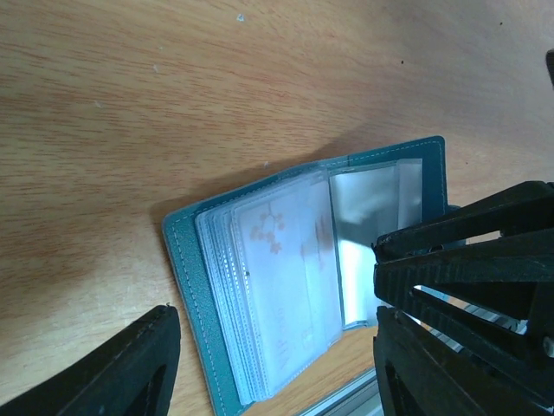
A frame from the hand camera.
**Question:** Under 10 cm from the camera, pixel x=454, y=201?
[a] No
[b] Yes
**Answer:** a

**Question:** Under 22 cm from the camera, pixel x=482, y=51?
[a] No
[b] Yes
**Answer:** a

**Question:** Under 21 cm from the camera, pixel x=524, y=360?
[a] No
[b] Yes
**Answer:** b

**Question:** Under 34 cm from the camera, pixel x=235, y=399?
[a] No
[b] Yes
**Answer:** b

**Question:** Under 26 cm from the camera, pixel x=524, y=359?
[a] No
[b] Yes
**Answer:** b

